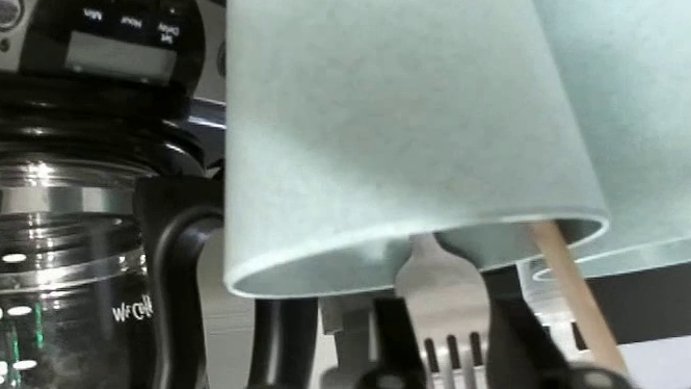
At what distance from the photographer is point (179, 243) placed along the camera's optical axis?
277mm

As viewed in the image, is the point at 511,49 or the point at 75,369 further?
the point at 75,369

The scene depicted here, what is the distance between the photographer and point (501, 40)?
154 millimetres

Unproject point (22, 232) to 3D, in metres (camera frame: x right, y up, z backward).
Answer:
(-0.111, -0.013, -0.258)

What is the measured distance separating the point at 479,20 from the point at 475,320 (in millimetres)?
65

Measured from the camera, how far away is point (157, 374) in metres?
0.273

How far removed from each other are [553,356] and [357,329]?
0.361m

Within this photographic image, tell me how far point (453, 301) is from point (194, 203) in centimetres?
13.1

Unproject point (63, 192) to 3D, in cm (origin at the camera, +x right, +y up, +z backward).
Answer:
(-9.9, 0.0, -26.4)

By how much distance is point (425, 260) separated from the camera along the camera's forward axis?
0.603 feet

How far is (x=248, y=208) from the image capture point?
0.156m

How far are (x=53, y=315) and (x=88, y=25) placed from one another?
0.324 feet

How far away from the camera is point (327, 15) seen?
15.4cm

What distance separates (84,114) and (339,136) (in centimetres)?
15.0

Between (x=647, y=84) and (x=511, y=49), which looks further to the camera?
(x=647, y=84)

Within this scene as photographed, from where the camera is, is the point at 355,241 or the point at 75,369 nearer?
the point at 355,241

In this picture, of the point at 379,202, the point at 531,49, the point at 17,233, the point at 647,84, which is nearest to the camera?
the point at 379,202

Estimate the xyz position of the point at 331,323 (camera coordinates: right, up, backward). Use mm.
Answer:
(-10, -89, -519)

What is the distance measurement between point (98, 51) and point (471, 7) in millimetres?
141

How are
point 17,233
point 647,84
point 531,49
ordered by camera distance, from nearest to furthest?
point 531,49
point 647,84
point 17,233

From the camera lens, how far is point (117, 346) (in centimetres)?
27.0

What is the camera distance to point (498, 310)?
0.541ft

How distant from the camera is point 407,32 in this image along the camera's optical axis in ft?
0.489
